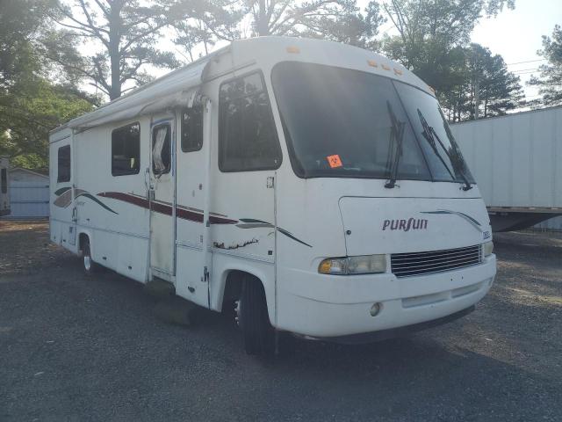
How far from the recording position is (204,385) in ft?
12.9

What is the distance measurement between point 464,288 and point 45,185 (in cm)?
2349

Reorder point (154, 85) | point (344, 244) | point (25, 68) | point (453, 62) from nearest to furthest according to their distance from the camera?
1. point (344, 244)
2. point (154, 85)
3. point (25, 68)
4. point (453, 62)

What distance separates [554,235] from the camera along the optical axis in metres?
15.8

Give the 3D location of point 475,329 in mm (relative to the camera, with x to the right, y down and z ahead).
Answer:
(2216, 1346, 5391)

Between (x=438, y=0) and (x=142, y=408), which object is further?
(x=438, y=0)

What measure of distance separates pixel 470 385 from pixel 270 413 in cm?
170

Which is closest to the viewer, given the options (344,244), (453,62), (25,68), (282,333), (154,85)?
(344,244)

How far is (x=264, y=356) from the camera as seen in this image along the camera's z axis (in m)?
4.30

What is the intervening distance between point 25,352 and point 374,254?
362cm

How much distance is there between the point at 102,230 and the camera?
24.7 feet

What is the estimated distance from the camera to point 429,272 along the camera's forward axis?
3859mm

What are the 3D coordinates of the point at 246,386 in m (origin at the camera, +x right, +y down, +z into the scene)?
(-0.29, 1.45, 3.91)

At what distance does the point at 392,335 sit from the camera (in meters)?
3.72

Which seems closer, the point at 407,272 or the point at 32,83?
the point at 407,272

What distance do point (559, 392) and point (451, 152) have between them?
7.55 ft

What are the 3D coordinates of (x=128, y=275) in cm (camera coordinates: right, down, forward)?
(-211, 90, 657)

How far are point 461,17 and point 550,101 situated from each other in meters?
15.2

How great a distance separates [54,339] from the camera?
200 inches

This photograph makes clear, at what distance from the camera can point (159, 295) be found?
593 centimetres

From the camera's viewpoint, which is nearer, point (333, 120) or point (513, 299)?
point (333, 120)

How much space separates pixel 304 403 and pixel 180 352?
62.7 inches

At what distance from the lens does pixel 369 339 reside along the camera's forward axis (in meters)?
3.64
